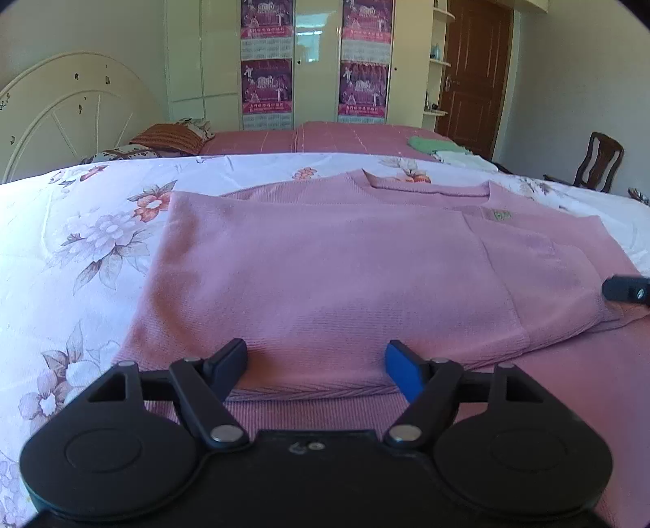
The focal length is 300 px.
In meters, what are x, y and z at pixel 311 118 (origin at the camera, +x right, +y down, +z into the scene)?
(-0.046, -1.191, 2.077)

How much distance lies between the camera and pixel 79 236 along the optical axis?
0.22m

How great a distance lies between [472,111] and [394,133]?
1727 millimetres

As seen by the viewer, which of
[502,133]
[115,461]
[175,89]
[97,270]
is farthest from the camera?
[502,133]

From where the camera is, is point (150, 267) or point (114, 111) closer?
point (150, 267)

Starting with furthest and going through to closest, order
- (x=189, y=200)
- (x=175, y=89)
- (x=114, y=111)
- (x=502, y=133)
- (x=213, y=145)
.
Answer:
(x=502, y=133), (x=175, y=89), (x=213, y=145), (x=114, y=111), (x=189, y=200)

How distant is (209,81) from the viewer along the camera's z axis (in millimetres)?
1779

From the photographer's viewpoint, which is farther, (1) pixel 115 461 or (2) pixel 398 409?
(2) pixel 398 409

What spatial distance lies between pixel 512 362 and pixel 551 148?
3.02m

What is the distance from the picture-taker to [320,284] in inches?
7.15

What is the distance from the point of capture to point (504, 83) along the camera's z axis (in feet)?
7.42

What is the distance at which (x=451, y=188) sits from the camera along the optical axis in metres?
0.31

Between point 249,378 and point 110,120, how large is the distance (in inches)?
62.08

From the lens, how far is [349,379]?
0.434 ft

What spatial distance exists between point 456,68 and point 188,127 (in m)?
2.48

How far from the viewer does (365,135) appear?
1.46 meters

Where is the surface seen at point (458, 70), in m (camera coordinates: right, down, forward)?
(1.346, -1.980, 2.189)

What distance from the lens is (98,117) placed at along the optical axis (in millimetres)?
968

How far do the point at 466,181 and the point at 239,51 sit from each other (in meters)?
2.13

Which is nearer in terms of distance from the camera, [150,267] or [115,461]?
[115,461]

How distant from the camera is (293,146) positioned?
1.39m

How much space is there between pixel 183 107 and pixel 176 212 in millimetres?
2215

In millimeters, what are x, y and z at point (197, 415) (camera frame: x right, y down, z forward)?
(-30, 35, 66)
